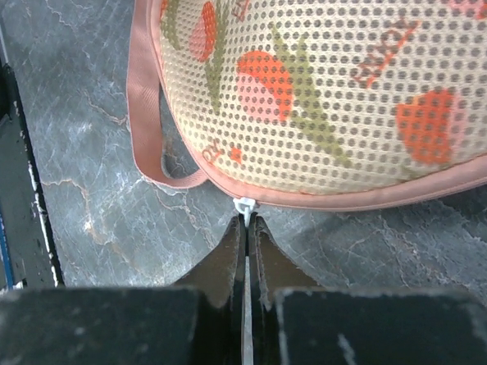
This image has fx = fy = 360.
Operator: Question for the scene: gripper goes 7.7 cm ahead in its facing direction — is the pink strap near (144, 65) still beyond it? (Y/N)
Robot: Y
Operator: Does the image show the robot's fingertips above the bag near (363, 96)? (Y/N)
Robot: N
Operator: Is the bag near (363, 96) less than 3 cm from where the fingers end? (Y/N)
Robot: N
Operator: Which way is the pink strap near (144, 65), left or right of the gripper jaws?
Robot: left
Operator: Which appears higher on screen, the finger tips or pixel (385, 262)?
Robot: the finger tips
